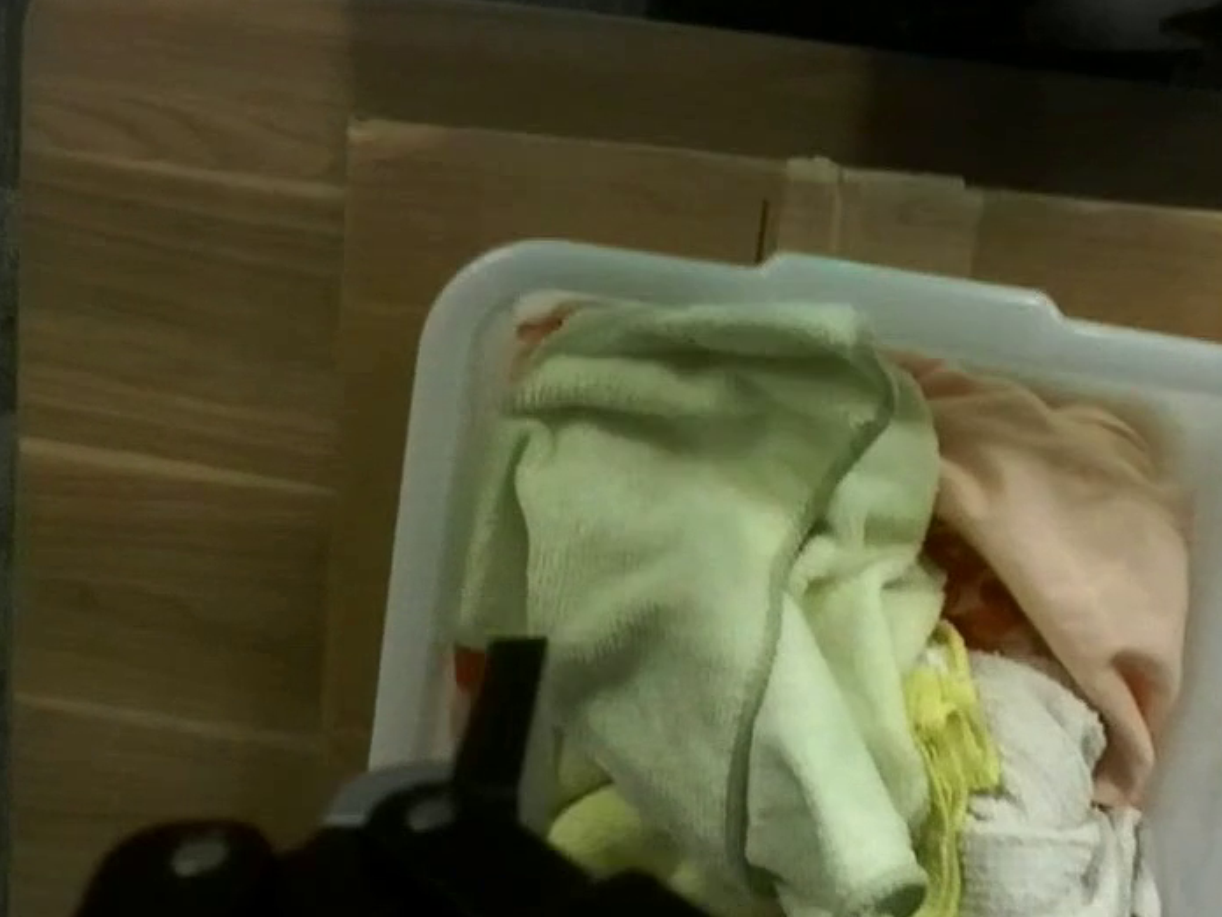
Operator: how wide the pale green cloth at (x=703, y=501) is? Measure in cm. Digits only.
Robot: 14.3
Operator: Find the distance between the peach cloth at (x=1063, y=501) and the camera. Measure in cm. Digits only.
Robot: 39.5
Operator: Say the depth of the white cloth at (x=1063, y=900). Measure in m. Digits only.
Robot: 0.376
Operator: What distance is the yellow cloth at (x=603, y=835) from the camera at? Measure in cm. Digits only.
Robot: 42.1
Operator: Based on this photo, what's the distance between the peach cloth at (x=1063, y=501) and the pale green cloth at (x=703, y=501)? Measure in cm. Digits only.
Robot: 11.2
